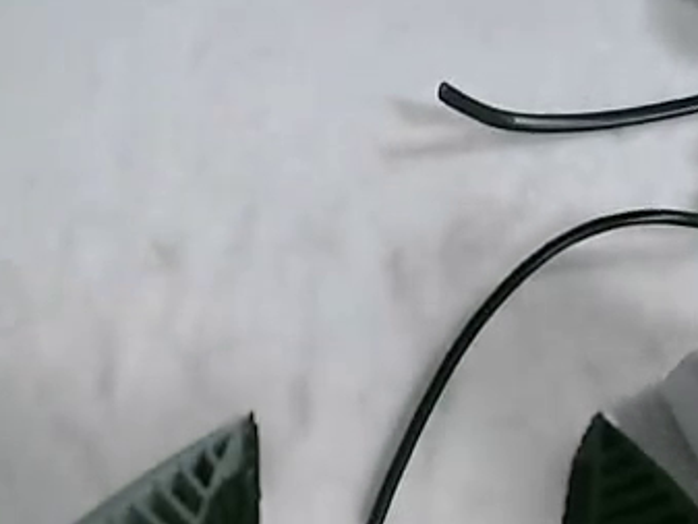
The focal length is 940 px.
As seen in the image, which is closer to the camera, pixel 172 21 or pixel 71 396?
pixel 71 396

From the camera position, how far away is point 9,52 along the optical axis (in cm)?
22.3

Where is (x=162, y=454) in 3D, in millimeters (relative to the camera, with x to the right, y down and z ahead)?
(-37, 38, 185)

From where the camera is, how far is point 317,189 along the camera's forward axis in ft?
0.70

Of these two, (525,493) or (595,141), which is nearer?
(525,493)

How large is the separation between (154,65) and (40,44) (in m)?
0.03

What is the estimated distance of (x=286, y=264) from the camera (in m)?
0.20

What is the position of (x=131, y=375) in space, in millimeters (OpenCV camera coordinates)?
(-45, 24, 192)

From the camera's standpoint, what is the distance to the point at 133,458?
0.18 meters

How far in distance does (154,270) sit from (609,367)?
0.322 feet

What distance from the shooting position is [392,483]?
0.596 ft

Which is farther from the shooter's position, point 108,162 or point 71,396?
point 108,162

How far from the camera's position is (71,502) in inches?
7.09

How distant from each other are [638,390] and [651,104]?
0.225 ft

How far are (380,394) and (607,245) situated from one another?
6.1cm

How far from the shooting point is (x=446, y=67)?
22.7 centimetres

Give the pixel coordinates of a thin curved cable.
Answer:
[498, 299]

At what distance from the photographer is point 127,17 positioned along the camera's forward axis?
0.23m
